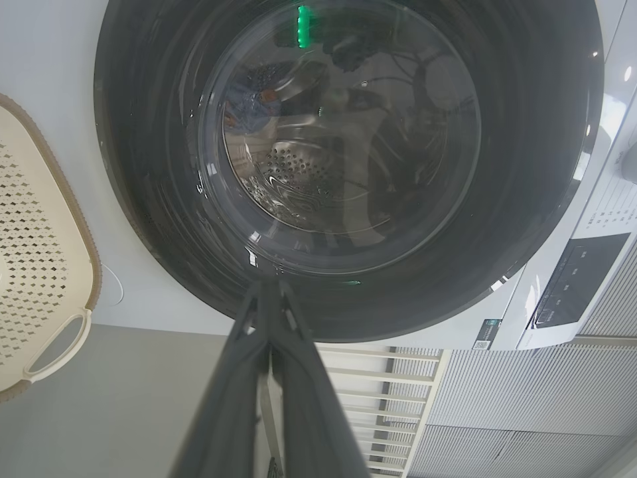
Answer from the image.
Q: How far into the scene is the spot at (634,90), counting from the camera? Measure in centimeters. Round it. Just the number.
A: 29
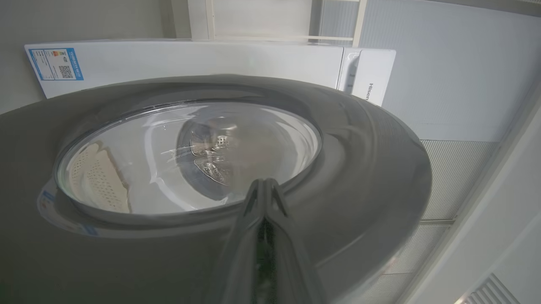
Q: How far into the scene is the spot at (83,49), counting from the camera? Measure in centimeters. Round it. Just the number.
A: 29
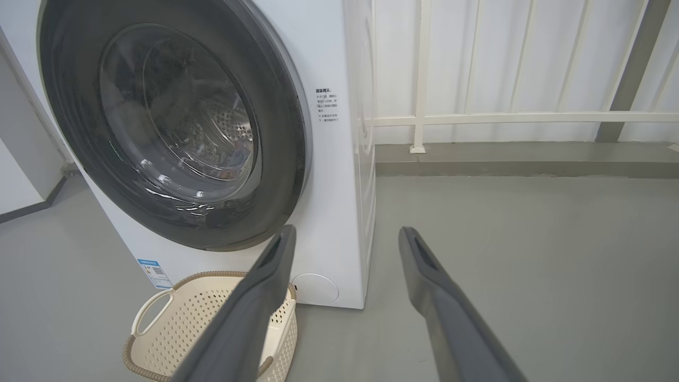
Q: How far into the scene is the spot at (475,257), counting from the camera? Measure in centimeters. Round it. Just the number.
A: 70
